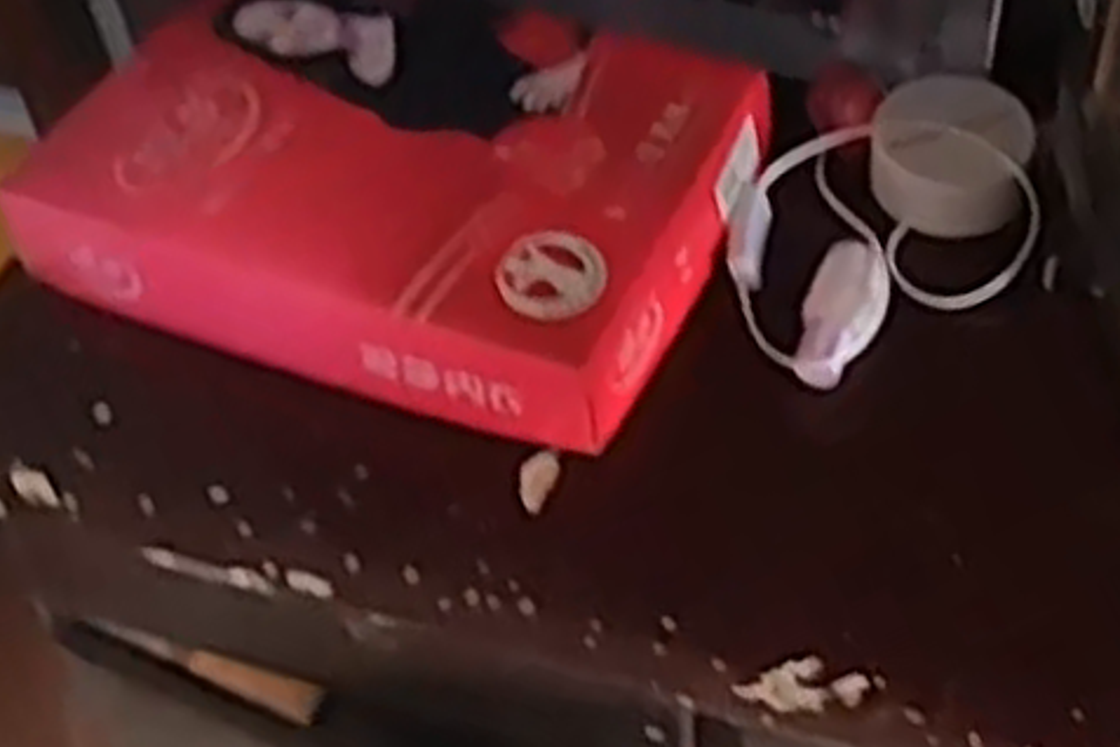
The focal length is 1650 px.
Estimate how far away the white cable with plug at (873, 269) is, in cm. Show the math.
Edge pixels: (743, 324), (1026, 165)
Real span: about 18.1 cm
Span in pixels = sqrt((1026 - 743)^2 + (324 - 165)^2) = 325 px
Depth = focal length * real span / span in pixels = 1650 * 18.1 / 325 = 91.9 cm
